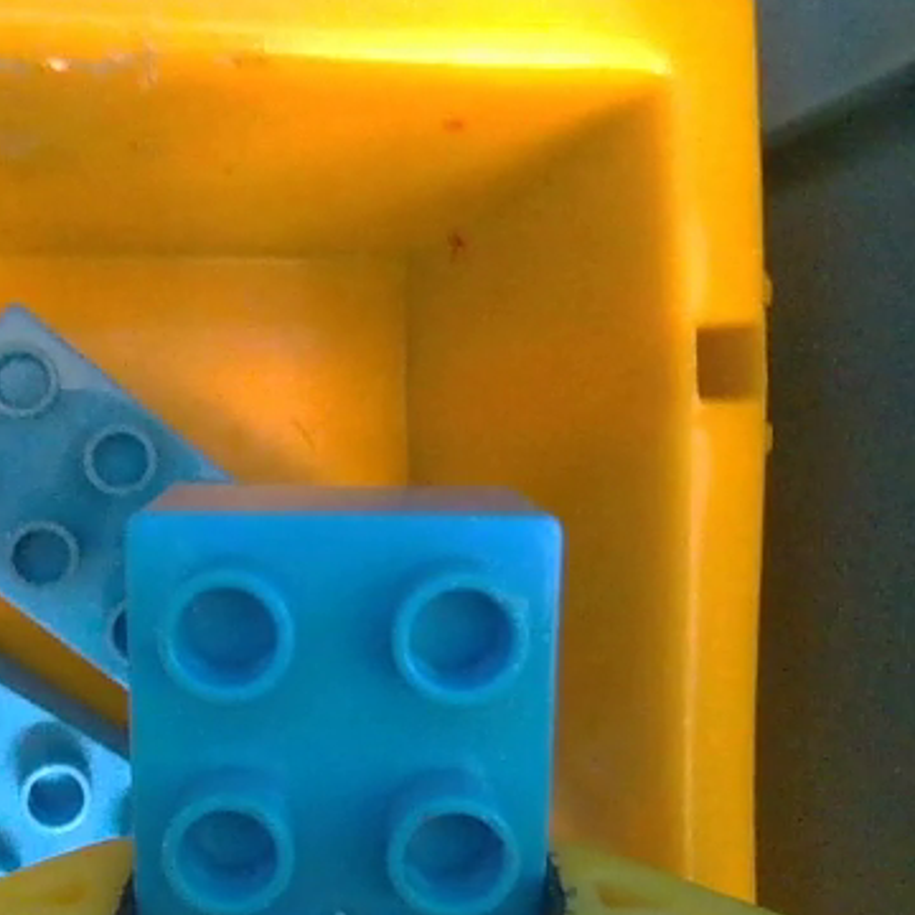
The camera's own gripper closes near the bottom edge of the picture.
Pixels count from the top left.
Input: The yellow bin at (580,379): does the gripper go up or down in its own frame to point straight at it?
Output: You'd move up.
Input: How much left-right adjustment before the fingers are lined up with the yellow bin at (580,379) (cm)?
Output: It's 2.5 centimetres right.
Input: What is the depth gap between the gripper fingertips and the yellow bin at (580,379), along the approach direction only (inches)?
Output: Roughly 1.3 inches.
